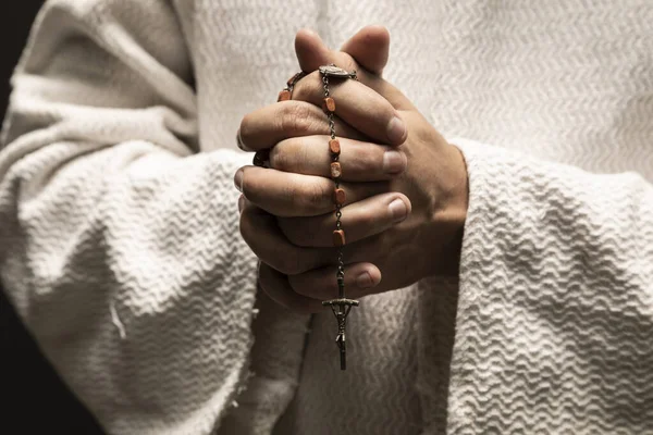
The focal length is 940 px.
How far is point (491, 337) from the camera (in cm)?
43.8
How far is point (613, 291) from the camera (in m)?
0.433
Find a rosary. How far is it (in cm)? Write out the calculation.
Position in the image: (339, 197)
Endpoints: (319, 69), (345, 369)
Apparent span = sqrt((345 - 319)^2 + (369 - 69)^2) = 301 px
Actual span: about 13.2 cm
Depth = focal length * actual span / apparent span = 940 * 13.2 / 301 = 41.2 cm
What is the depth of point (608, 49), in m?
0.502
